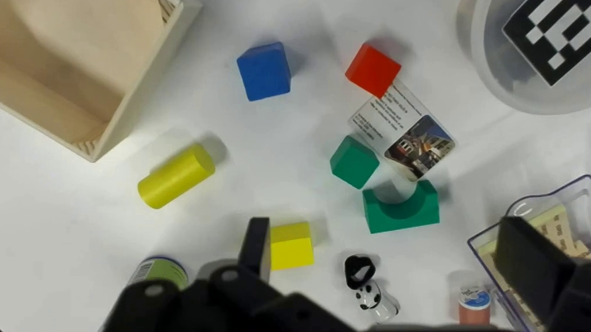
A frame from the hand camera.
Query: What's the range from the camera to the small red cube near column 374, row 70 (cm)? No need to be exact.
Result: I'd estimate 31cm.
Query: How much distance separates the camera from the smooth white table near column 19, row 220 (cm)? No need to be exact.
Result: 40cm, roughly.
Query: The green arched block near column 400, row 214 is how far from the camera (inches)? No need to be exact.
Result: Its depth is about 14in.
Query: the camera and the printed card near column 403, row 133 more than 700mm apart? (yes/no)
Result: no
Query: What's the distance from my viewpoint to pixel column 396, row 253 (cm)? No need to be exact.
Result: 40cm.
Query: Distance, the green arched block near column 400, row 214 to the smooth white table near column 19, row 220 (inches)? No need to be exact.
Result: roughly 14in
